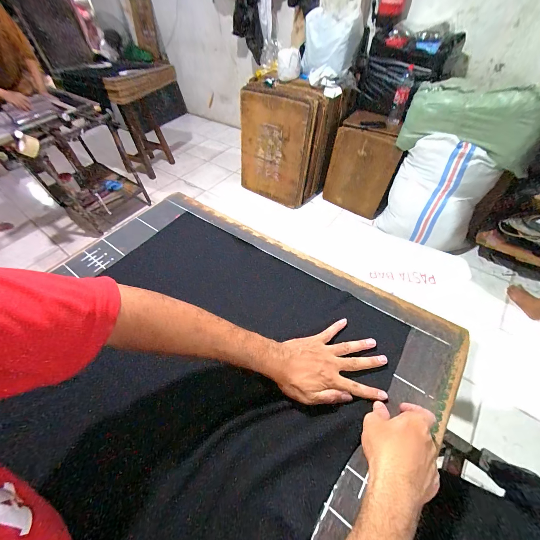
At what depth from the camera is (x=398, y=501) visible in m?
0.23

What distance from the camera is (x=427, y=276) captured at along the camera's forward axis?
0.99 meters

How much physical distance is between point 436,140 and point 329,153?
81.7 centimetres

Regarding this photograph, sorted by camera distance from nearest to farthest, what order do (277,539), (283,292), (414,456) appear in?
(414,456), (277,539), (283,292)

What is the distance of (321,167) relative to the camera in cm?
218.7

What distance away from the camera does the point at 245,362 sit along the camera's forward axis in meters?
0.37

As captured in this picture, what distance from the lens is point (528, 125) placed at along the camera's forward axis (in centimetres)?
121.8

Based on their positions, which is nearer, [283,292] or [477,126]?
[283,292]

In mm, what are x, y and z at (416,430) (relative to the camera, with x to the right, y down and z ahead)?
(165, 181, 283)

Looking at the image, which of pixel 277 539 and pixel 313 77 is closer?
pixel 277 539

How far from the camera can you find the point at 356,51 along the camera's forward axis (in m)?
1.75

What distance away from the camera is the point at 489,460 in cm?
47.8

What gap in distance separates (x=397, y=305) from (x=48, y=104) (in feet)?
8.35

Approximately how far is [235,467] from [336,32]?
2.17m

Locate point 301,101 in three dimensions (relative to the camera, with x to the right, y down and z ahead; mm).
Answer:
(222, -1182, 1761)

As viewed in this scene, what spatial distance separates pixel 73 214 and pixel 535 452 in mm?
3128

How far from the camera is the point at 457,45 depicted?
1.50m

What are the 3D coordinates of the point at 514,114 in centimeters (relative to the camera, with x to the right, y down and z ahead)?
(123.3, -78.6, 126.9)

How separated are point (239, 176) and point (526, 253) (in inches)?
94.26

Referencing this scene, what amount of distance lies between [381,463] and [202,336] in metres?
0.24

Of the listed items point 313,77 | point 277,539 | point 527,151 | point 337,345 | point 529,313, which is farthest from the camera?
point 313,77

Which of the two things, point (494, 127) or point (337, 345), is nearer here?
point (337, 345)

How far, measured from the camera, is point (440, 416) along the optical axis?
0.37 metres
